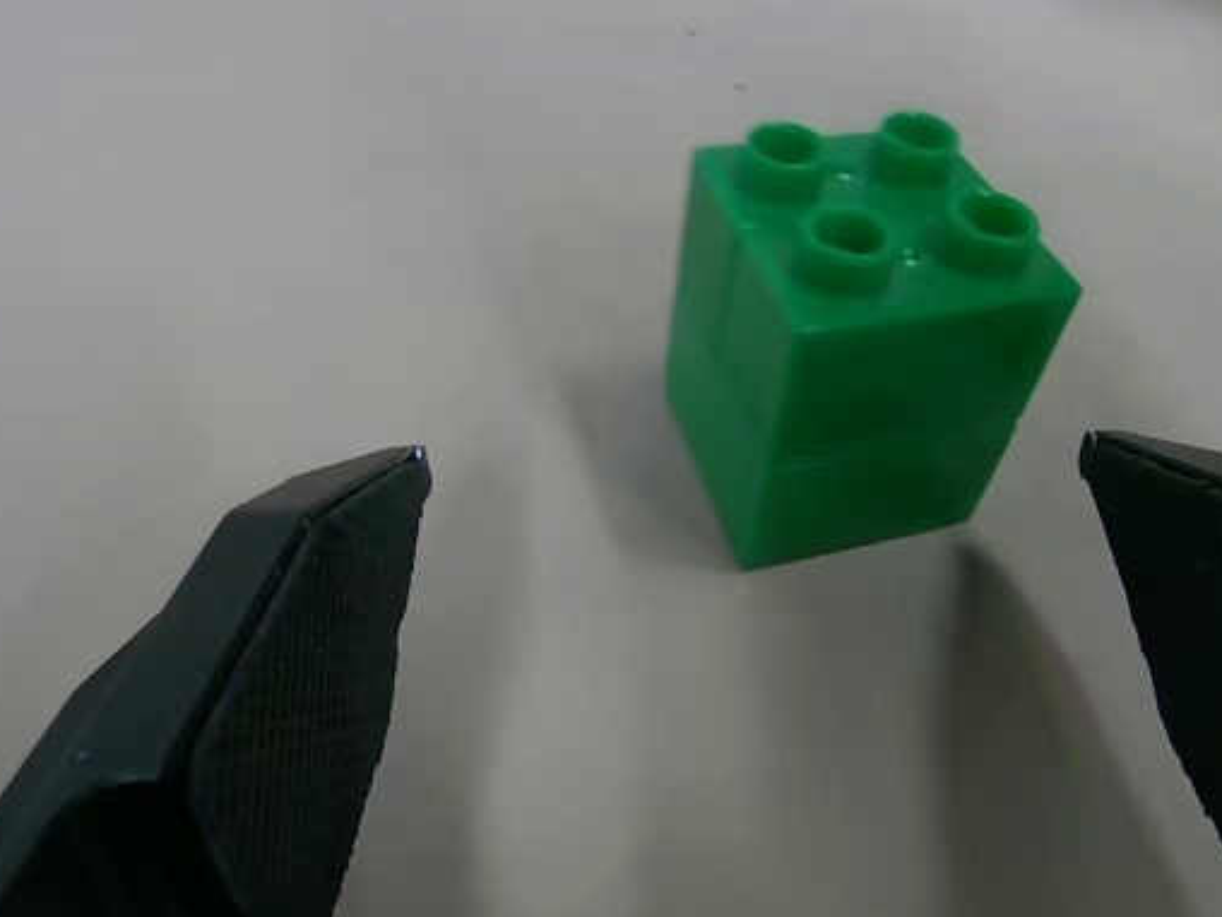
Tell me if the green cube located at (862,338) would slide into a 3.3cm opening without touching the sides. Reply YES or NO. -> NO
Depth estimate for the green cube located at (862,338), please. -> Approximately 9.3cm.
